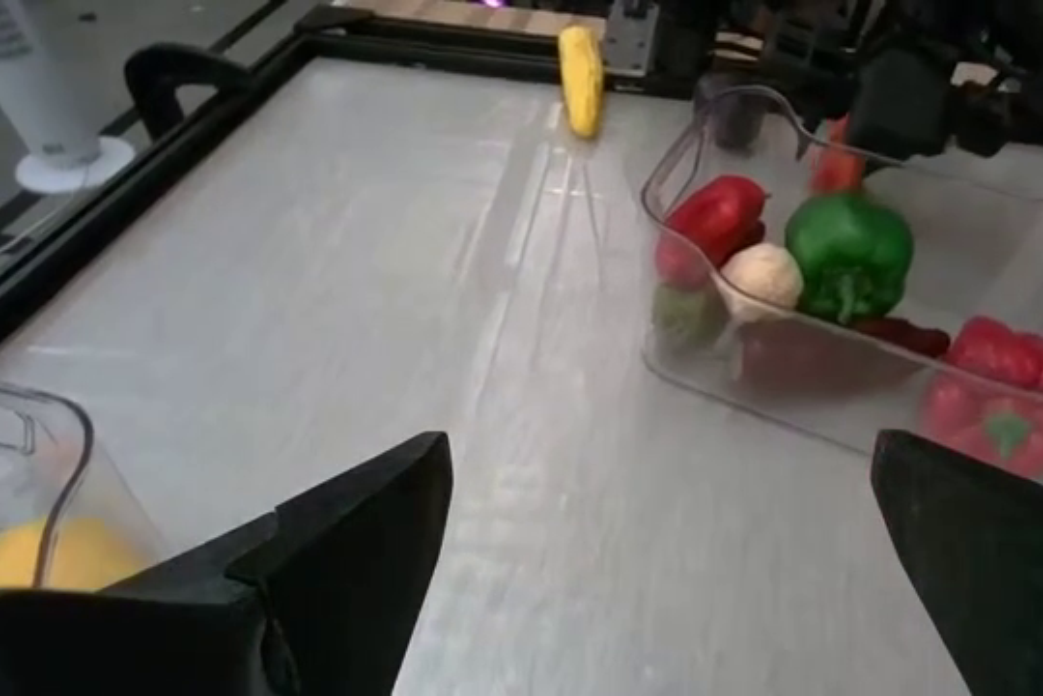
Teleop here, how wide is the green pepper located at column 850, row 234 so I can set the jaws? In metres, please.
Something like 0.062 metres.
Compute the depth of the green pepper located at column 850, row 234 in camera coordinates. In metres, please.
Its depth is about 0.334 metres.
